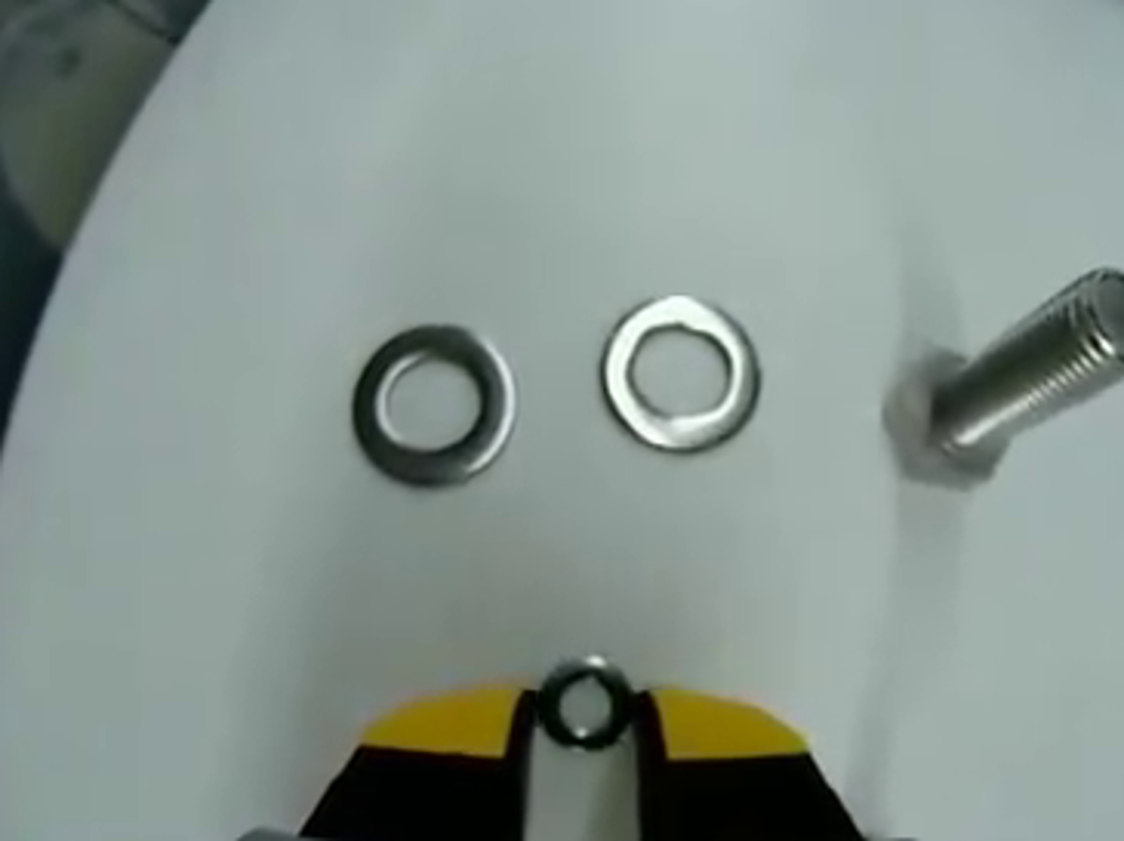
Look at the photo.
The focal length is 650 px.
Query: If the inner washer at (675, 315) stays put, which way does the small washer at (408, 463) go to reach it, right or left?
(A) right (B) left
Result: A
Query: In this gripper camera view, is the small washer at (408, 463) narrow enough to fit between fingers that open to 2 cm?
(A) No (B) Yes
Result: A
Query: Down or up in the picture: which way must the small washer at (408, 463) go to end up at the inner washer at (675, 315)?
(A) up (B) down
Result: A
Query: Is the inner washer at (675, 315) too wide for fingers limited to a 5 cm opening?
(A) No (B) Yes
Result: A
